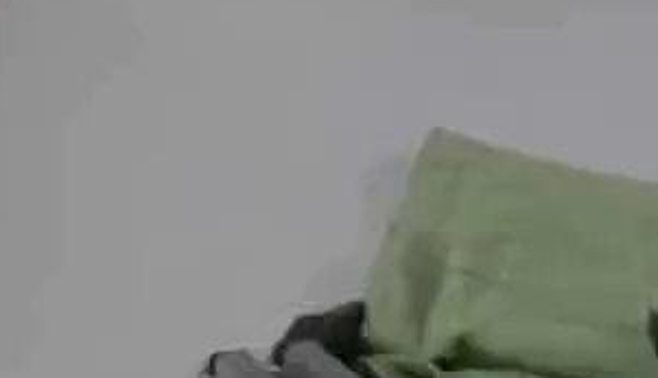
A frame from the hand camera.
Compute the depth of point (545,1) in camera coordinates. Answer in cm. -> about 46.2 cm
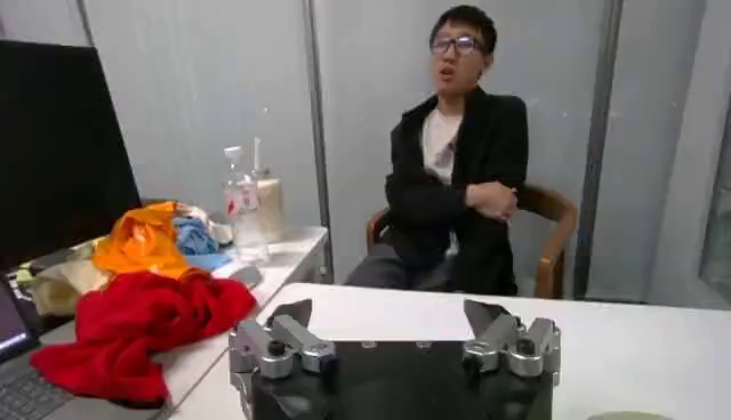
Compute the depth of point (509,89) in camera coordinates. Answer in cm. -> about 164.2 cm
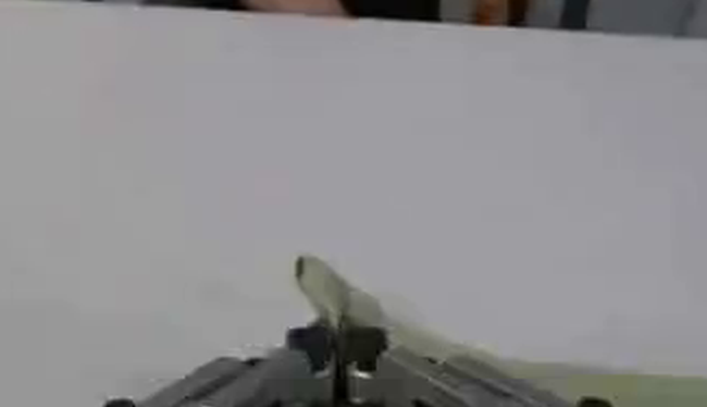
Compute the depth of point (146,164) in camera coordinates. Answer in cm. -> about 38.6 cm
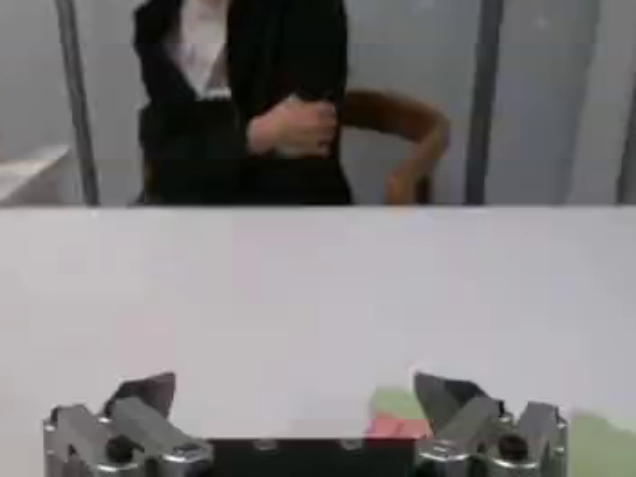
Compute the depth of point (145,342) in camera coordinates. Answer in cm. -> about 40.9 cm
